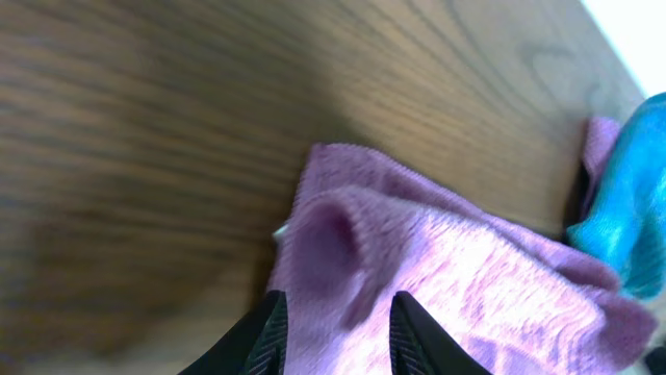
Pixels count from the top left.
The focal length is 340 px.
The remaining forward travel before the fingers are even with the cloth seen at (387, 235) is 42 millimetres.
The cloth seen at (387, 235) lies to the gripper's right.
